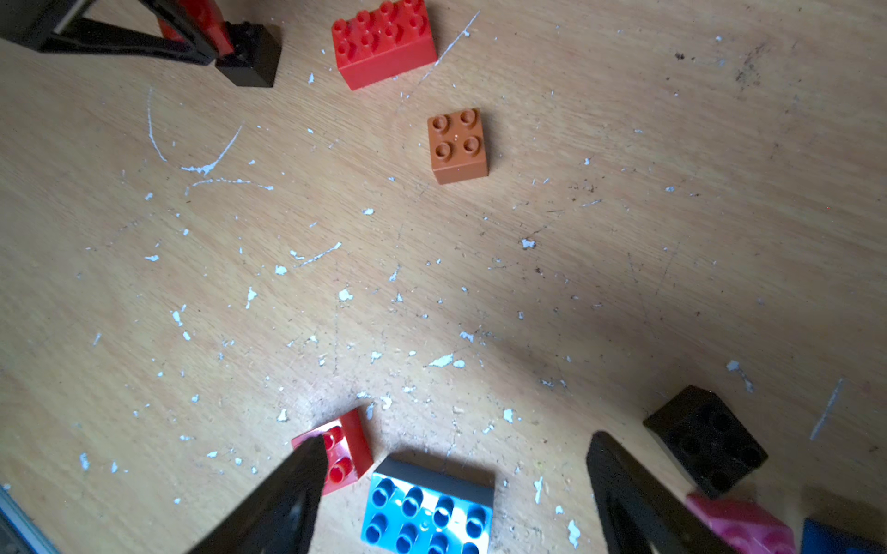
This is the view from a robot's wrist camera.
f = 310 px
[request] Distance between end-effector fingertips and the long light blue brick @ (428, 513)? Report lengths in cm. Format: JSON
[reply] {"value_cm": 8.4}
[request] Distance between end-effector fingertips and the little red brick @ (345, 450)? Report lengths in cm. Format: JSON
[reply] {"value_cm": 9.7}
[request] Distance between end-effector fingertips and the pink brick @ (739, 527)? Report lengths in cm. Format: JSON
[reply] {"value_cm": 14.1}
